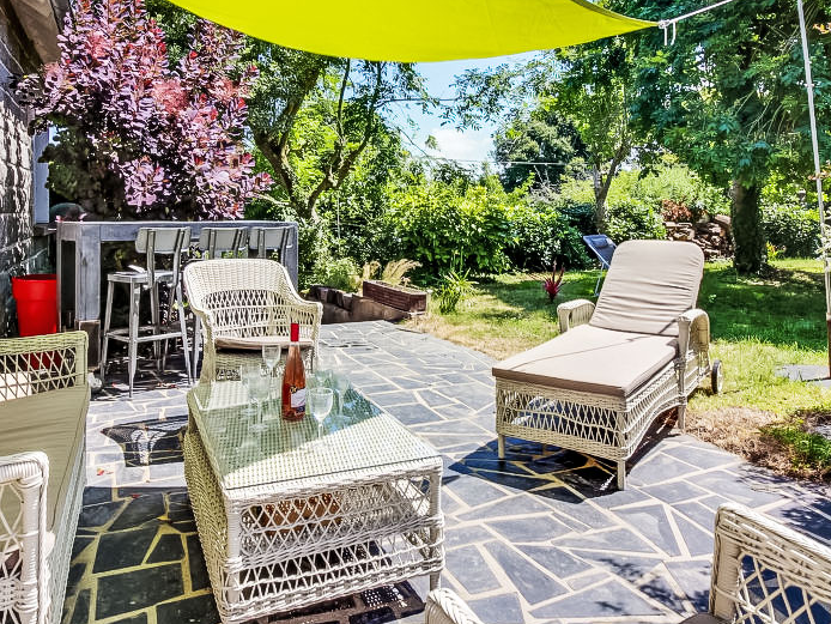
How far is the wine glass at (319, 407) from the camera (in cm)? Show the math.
Edge pixels: (323, 381), (317, 431)
True size: about 21.5 cm
Size in the image = sqrt((323 - 317)^2 + (431 - 381)^2) = 50 px
Focal length: about 610 px
Depth = focal length * true size / size in the image = 610 * 21.5 / 50 = 262.3 cm
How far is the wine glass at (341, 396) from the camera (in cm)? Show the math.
Edge pixels: (342, 372), (340, 416)
True size: about 20.9 cm
Size in the image = sqrt((342 - 340)^2 + (416 - 372)^2) = 44 px
Depth = focal length * true size / size in the image = 610 * 20.9 / 44 = 289.8 cm
